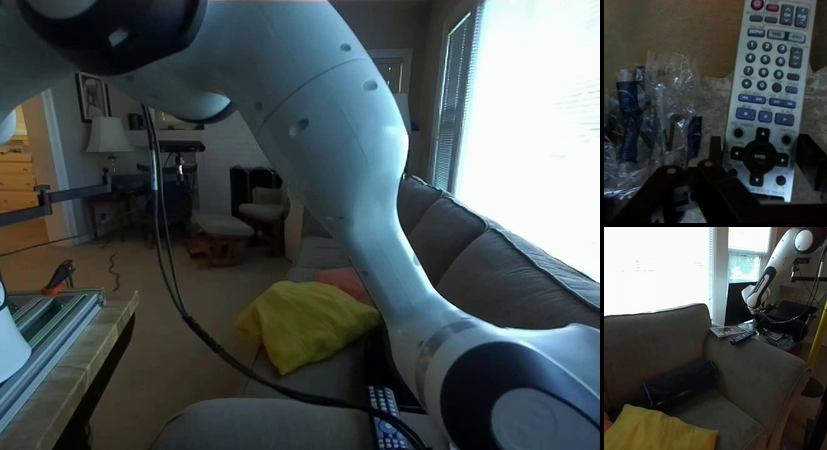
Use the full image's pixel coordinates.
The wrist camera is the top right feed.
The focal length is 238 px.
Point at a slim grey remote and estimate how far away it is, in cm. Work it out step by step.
Pixel: (767, 97)
Opposite edges: (731, 91), (803, 101)
Apparent size = √((803 − 731)² + (101 − 91)²) = 73 px
True size ≈ 4.9 cm
Distance from the camera = focal length × true size / apparent size = 238 × 4.9 / 73 = 16.0 cm
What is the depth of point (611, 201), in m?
0.357
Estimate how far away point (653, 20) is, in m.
1.144
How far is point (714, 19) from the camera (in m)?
1.018
